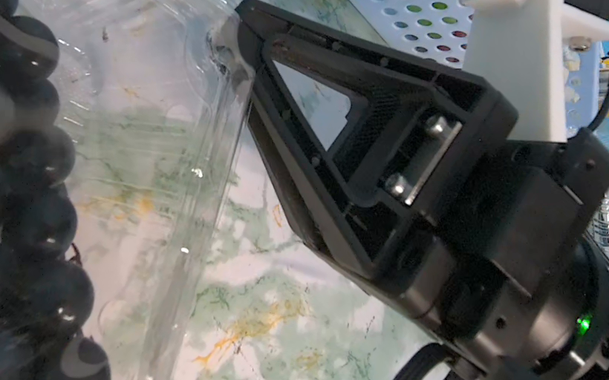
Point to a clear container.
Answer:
(189,159)

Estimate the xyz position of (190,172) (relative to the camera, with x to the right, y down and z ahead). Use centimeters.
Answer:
(-5.1, -0.8, 21.9)

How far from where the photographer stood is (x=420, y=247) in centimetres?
15.0

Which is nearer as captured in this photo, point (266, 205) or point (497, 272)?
point (497, 272)

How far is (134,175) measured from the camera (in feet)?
0.64

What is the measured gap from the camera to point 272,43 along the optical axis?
0.512 ft

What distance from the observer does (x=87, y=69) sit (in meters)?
0.17

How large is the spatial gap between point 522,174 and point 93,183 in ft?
0.47

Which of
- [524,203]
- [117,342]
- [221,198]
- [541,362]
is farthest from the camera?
[221,198]

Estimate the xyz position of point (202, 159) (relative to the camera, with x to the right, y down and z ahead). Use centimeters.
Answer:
(-4.7, -1.3, 22.5)

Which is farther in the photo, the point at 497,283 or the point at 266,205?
the point at 266,205

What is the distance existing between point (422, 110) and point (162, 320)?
134 mm

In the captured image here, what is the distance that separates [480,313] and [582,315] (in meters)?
0.06

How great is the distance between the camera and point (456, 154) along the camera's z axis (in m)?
0.16

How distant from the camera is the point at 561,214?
14.5 centimetres

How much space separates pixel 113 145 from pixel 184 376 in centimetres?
10.2

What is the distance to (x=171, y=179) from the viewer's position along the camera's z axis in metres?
0.21

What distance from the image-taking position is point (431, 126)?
153mm
